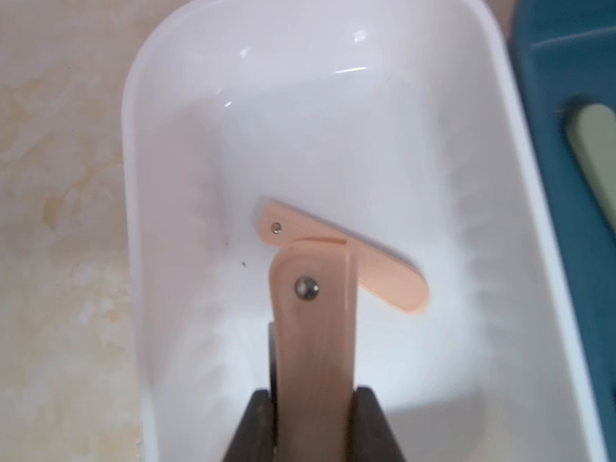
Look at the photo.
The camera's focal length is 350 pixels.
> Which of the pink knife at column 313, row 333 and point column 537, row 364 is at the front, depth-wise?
The nearer to the camera, of the pink knife at column 313, row 333 and point column 537, row 364, is the pink knife at column 313, row 333.
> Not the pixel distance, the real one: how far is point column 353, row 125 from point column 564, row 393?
The 3D distance between point column 353, row 125 and point column 564, row 393 comes to 150 millimeters.
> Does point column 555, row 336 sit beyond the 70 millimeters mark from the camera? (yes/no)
yes
